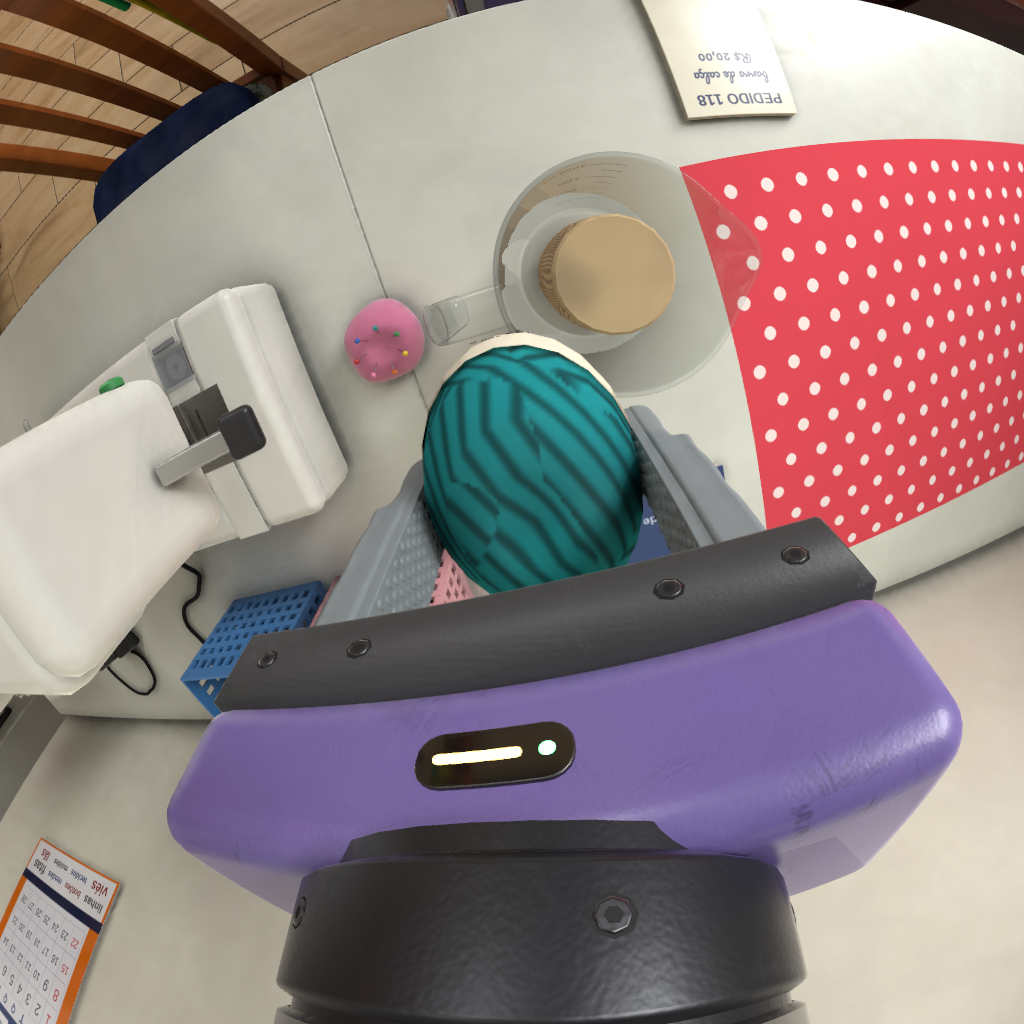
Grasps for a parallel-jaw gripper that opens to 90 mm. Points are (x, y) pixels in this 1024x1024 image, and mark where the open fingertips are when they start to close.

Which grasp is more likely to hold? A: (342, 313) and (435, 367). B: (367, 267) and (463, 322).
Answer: A

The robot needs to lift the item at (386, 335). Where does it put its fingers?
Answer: [[365, 291], [413, 383]]

